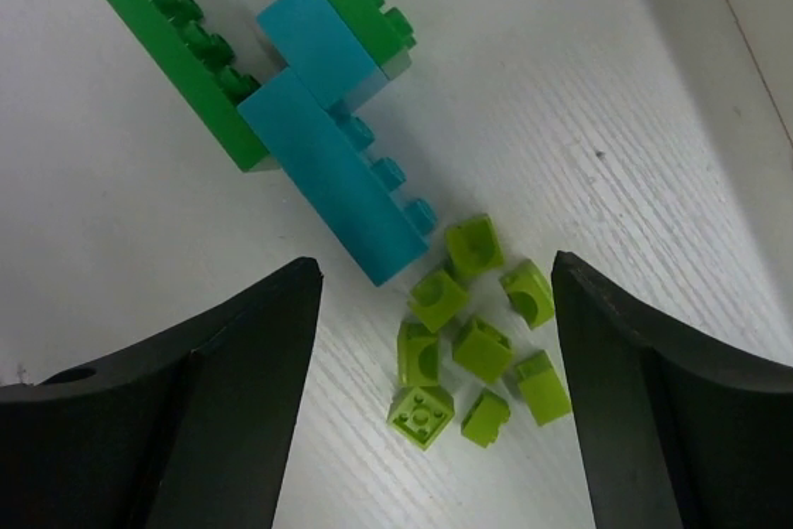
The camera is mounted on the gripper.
Which way would a fan aimed from the cyan lego located at (315, 149) at the small green brick located at (544, 395) push the air, left or right as seen by the camera? Format: JSON Answer: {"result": "right"}
For an observer opposite the camera and looking at it, does the cyan lego located at (315, 149) appear to the left of the small green brick located at (544, 395)? Format: JSON Answer: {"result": "no"}
